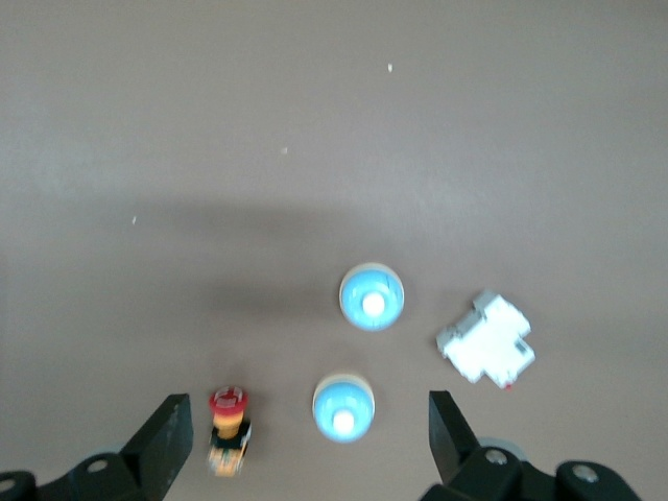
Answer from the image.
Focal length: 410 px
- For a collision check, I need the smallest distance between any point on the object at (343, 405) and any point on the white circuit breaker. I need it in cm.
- Approx. 7.8 cm.
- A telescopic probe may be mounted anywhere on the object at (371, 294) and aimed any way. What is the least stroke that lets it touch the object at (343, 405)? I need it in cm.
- Approx. 5.5 cm.
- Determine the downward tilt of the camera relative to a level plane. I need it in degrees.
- Approx. 84°.
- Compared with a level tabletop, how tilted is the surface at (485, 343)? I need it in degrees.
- Approx. 2°.
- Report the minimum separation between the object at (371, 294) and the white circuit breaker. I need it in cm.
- Approx. 4.9 cm.
